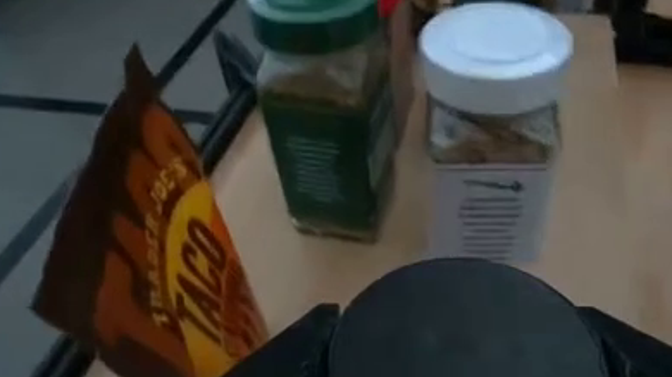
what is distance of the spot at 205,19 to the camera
2588 millimeters
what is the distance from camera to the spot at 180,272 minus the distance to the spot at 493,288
49 millimeters
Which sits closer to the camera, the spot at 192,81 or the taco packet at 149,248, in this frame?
The taco packet at 149,248
